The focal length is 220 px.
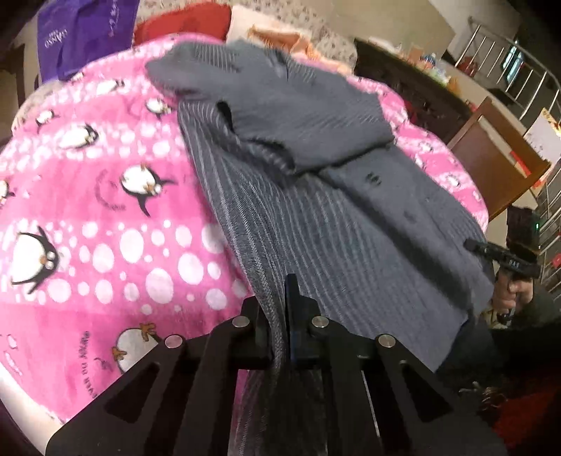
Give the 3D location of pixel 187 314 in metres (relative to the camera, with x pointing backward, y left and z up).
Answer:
(-0.118, 0.056, -0.054)

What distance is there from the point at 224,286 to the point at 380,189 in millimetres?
178

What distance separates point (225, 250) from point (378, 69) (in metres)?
1.391

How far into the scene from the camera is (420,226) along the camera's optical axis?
7.37 inches

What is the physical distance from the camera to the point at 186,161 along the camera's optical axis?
178 mm

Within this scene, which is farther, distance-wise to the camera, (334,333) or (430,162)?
(430,162)

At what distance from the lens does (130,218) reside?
5.12 inches

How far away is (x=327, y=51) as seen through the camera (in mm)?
838

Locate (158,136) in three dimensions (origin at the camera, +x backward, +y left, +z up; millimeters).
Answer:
(-182, 121, 92)

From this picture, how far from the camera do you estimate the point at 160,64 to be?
0.231 meters

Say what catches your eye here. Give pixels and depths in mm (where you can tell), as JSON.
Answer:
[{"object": "red cushion", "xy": [185, 21]}, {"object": "metal railing", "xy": [518, 46]}, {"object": "purple bag", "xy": [83, 31]}, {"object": "large grey striped cardigan", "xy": [315, 218], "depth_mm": 175}, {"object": "orange cloth", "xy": [280, 36]}, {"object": "bright pink fleece blanket", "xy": [105, 196], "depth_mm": 127}]

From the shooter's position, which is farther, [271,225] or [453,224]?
[453,224]

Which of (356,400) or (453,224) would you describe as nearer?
(356,400)

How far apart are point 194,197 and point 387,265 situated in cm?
17.3

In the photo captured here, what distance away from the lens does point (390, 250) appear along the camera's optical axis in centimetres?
17.7

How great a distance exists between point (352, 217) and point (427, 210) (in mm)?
118

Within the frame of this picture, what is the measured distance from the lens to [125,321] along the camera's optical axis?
9.7cm

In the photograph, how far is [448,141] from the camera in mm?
704
